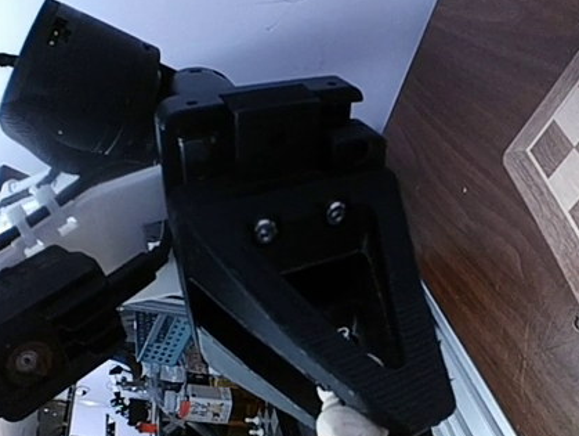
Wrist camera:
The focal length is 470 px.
**Question:** Camera-to-spot at (538, 267) range?
**Answer:** 30.8 cm

**Question:** Depth to the spot at (299, 338), please.
**Answer:** 10.2 cm

**Question:** Would you say the spot at (114, 425) or the spot at (268, 223) is farther from the camera?
**Answer:** The spot at (114, 425)

**Question:** Check: the spot at (221, 168) nearer than 20 cm to camera?
**Answer:** Yes

**Question:** What distance is the spot at (343, 13) from the camera at?
**Answer:** 54.2 cm

**Question:** How far is the spot at (174, 159) from me, looking through this camera?
**Answer:** 13.1 cm

**Question:** Could you tell me how far apart the spot at (221, 168) and the spot at (114, 425) really are?
**Answer:** 384.5 cm

